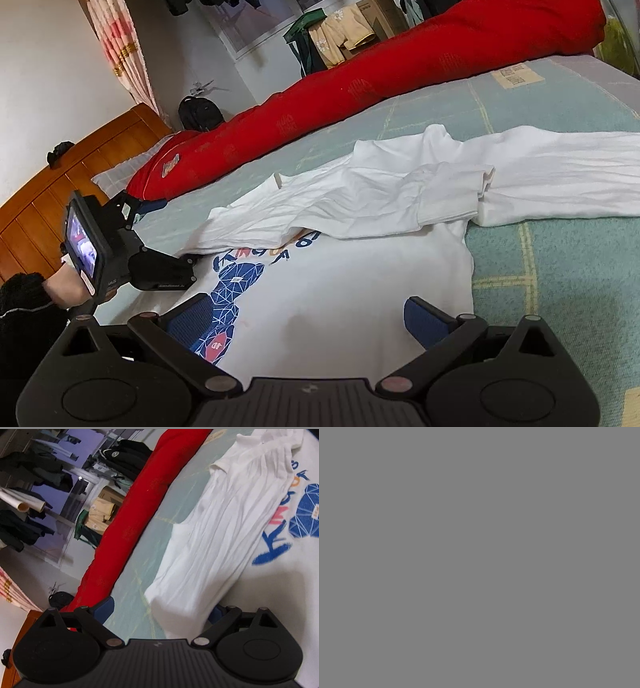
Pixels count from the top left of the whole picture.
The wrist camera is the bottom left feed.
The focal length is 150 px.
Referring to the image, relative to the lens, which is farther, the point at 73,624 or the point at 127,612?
the point at 127,612

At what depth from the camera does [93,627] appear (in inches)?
2.68

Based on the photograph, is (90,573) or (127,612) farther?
(90,573)

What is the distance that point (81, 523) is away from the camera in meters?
1.37

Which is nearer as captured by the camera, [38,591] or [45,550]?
[38,591]

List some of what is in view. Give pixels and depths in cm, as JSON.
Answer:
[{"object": "folded white sleeve panel", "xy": [209, 540], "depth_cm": 16.0}]

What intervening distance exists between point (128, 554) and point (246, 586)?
418 millimetres

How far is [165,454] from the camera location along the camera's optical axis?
41.6 cm

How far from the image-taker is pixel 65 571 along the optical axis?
2.10 meters

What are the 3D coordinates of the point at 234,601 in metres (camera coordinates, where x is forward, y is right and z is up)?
(0.104, 0.060, -0.030)

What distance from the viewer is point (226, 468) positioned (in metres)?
0.18

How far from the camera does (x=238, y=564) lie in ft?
0.37

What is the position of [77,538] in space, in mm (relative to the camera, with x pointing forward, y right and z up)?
(1595, -974, 309)

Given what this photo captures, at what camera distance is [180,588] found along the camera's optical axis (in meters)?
0.16

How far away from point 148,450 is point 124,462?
24.35 inches

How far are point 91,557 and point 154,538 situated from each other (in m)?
2.02

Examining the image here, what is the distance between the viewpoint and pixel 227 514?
0.15 metres

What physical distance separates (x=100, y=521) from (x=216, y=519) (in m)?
1.48
